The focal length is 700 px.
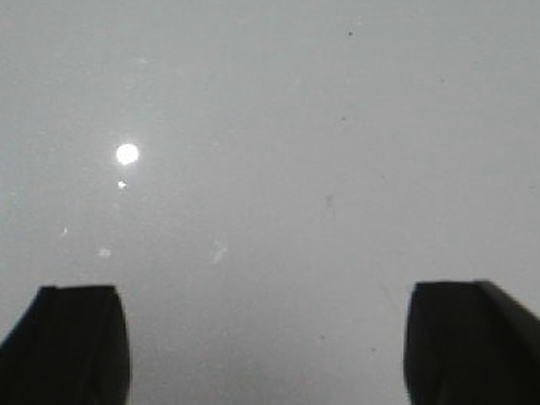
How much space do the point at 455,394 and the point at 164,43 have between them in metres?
0.373

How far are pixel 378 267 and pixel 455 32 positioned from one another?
0.164 meters

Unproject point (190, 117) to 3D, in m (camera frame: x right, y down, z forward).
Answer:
(-0.047, -0.049, 0.405)

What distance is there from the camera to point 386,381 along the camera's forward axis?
33.7 centimetres

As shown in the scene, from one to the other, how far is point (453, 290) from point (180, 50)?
0.347 meters

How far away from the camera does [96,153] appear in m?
0.395

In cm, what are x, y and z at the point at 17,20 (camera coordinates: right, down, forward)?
(-16.3, -11.7, 44.2)

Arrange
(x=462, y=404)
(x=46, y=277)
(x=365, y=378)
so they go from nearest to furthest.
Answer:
(x=462, y=404), (x=365, y=378), (x=46, y=277)

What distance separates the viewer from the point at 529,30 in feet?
1.406

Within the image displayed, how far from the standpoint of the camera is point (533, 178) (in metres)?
0.382

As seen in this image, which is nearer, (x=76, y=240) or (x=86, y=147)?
(x=76, y=240)

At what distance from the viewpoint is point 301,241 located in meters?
0.369

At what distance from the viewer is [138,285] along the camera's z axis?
360 millimetres

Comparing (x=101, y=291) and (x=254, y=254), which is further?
(x=254, y=254)

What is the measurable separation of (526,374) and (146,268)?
11.46 inches

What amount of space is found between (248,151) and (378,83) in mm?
89

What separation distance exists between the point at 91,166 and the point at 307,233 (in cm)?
12.7

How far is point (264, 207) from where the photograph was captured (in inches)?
14.87

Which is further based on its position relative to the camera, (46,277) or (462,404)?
(46,277)

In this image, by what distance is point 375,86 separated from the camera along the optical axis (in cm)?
41.2

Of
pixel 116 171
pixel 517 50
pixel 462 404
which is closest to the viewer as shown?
pixel 462 404

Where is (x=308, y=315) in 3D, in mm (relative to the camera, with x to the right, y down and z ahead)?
(19, 55, 351)

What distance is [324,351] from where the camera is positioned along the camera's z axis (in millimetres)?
344
